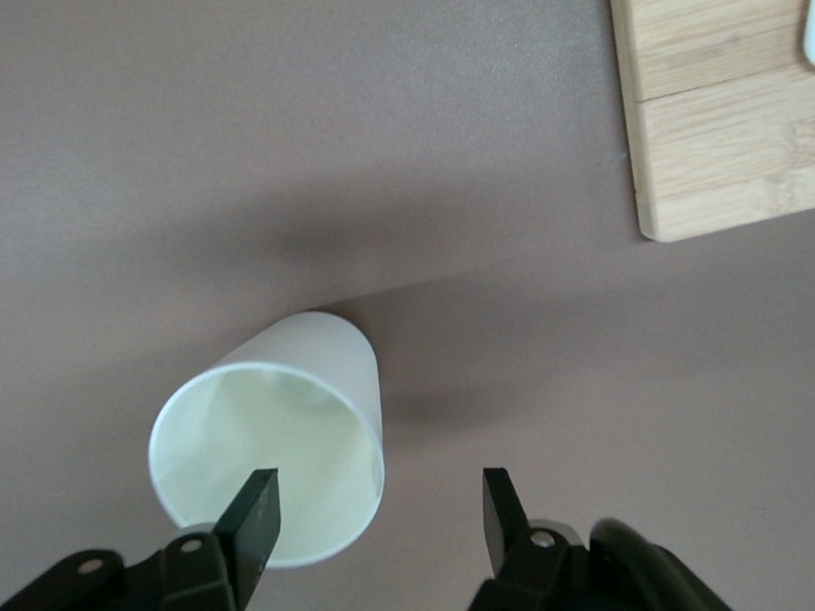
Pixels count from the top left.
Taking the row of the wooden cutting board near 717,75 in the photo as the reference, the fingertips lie below it.
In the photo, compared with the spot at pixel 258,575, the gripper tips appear higher.
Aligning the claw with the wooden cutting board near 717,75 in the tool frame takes 0.123 metres right and 0.141 metres up.
